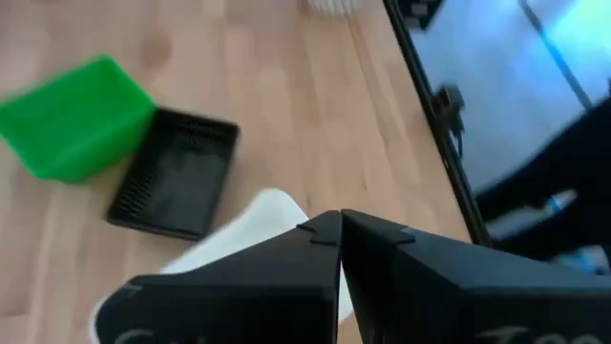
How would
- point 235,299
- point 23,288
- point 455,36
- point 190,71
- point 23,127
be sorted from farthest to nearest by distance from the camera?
point 455,36
point 190,71
point 23,127
point 23,288
point 235,299

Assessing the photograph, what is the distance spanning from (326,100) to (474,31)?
2190mm

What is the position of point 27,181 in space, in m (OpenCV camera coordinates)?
(-0.351, 0.007, 0.382)

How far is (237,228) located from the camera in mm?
376

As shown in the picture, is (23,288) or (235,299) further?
(23,288)

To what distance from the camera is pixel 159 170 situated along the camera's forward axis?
1.337 ft

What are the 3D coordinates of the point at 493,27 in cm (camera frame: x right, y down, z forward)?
(134.4, -107.7, 222.2)

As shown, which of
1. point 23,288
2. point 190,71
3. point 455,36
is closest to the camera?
point 23,288

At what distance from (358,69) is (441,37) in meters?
1.854

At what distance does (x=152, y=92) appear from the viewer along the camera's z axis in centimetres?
47.0

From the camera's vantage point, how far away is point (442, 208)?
0.472m

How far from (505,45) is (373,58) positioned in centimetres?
212.7

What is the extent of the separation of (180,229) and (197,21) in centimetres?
38.7

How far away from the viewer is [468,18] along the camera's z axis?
7.249 ft

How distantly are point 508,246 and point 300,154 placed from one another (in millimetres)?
938

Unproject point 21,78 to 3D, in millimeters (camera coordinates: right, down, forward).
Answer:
(-412, -139, 440)

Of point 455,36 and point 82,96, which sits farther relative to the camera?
point 455,36

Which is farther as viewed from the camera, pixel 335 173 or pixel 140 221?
pixel 335 173

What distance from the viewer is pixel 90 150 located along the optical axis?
1.211 ft

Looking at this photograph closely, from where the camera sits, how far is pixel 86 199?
15.20 inches

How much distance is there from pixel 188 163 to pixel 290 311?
41.2cm

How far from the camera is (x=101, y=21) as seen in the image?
0.512 meters

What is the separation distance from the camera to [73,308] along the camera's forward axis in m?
0.336
